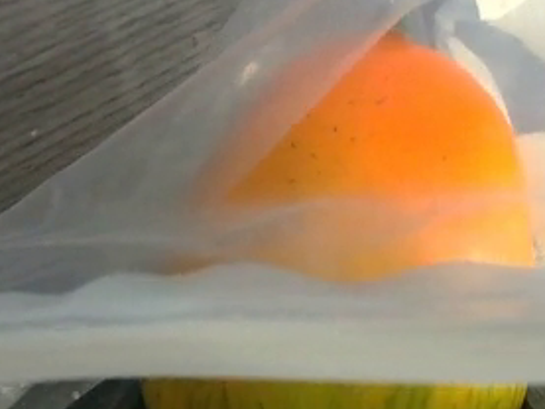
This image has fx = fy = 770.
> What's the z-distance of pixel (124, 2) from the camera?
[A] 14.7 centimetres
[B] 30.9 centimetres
A
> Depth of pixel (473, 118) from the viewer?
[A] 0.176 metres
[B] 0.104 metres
B
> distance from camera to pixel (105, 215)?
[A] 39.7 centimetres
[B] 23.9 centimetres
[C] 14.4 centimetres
C
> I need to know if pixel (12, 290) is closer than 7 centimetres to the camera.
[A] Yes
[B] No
B
